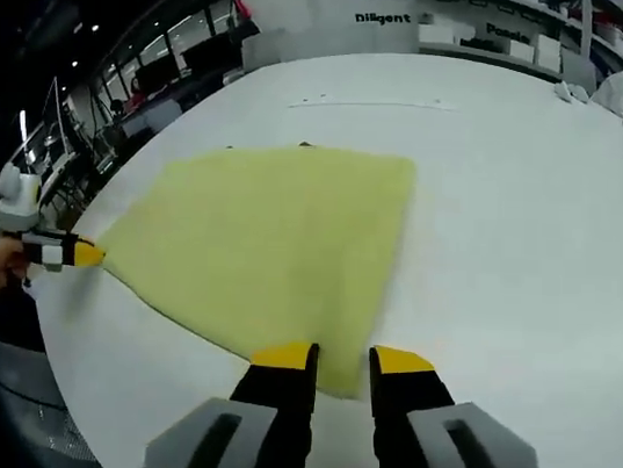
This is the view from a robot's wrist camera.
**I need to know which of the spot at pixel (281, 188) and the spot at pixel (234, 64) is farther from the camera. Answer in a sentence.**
The spot at pixel (234, 64) sits farther back.

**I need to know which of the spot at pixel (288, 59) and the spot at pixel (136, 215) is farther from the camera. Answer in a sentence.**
The spot at pixel (288, 59) sits farther back.

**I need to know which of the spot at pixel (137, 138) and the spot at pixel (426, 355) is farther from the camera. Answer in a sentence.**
The spot at pixel (137, 138) sits farther back.

